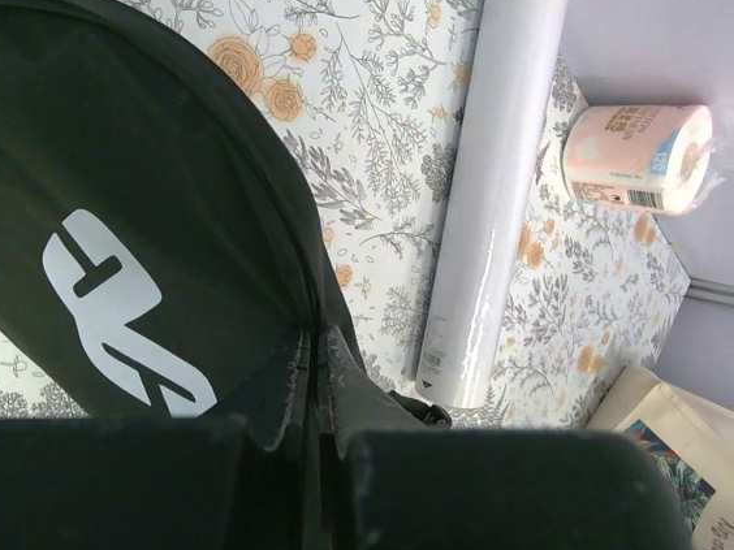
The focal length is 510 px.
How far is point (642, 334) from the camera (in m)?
0.787
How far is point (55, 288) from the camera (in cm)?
21.9
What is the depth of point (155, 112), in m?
0.161
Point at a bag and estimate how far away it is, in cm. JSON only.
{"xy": [99, 187], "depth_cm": 18.4}
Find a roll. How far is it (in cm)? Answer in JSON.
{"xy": [637, 157], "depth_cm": 49.3}
